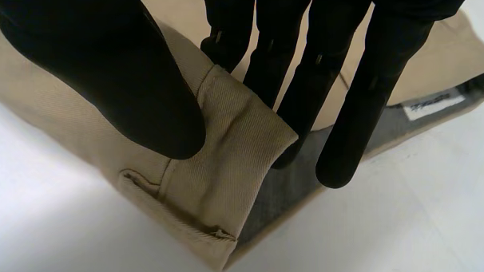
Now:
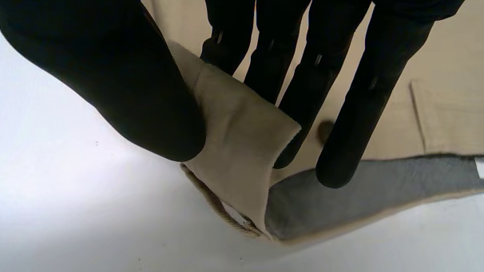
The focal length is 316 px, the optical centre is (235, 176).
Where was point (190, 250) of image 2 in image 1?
out of view
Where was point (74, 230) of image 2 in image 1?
out of view
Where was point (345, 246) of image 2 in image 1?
[272, 242]
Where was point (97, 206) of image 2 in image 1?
out of view
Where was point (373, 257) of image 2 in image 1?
[304, 246]
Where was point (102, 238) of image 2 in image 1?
out of view
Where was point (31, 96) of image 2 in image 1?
out of view
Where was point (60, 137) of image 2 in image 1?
out of view
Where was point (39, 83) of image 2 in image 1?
out of view
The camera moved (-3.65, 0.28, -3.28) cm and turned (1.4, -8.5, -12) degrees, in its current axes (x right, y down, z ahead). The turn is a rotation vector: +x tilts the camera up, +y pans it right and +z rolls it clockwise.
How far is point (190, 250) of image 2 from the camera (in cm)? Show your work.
Same point in image 1: out of view, so can't triangulate
Estimated depth ≈ 21.9 cm
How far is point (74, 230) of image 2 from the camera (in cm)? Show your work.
Same point in image 1: out of view, so can't triangulate
Estimated depth ≈ 21.9 cm
